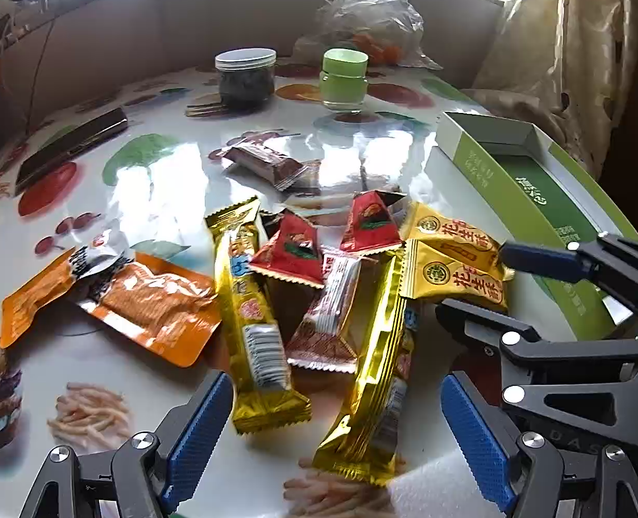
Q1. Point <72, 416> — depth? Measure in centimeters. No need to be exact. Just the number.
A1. 12

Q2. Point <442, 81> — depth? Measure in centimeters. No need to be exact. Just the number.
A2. 47

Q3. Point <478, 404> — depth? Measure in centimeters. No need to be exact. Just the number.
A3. 8

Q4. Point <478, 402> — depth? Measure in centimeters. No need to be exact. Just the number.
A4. 8

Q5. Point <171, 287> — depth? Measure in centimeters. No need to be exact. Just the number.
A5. 17

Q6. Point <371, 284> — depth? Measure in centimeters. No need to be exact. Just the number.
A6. 17

